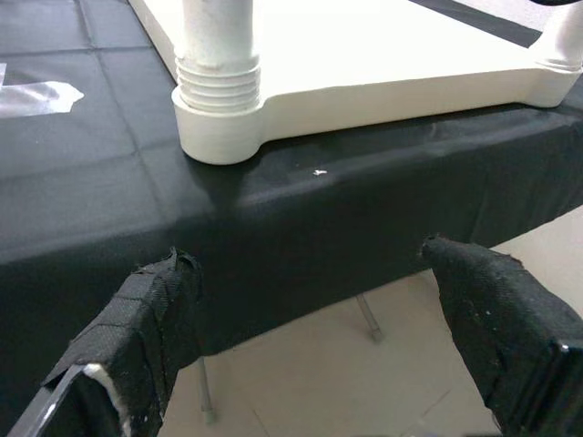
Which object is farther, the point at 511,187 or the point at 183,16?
the point at 511,187

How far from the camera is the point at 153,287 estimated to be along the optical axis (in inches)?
3.10

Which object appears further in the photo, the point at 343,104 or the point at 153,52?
the point at 153,52

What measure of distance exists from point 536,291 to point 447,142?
252 mm

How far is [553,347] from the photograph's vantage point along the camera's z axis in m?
0.061

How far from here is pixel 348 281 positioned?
0.953 ft

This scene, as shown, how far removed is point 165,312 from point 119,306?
10 millimetres

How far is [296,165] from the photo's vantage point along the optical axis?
0.832 feet

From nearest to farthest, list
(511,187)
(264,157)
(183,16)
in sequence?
(183,16), (264,157), (511,187)

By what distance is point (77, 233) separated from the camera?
0.194m

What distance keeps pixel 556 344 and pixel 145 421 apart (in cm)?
7.5

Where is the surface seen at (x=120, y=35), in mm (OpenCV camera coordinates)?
(-188, -190, 394)

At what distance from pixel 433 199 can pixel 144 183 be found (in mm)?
211

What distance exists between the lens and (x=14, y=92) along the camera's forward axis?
0.290 meters

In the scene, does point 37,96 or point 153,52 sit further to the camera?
point 153,52

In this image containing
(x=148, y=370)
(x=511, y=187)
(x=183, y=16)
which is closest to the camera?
(x=148, y=370)

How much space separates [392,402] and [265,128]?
0.796m

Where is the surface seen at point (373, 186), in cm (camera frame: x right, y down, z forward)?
(5.2, -2.0, 25.7)

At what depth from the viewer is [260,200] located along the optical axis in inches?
8.94

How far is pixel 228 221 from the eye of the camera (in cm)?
22.0

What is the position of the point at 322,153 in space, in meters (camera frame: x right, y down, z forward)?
(0.018, -0.044, 0.268)

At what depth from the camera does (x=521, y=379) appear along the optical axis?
6.7 centimetres

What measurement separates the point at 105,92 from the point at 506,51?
402mm
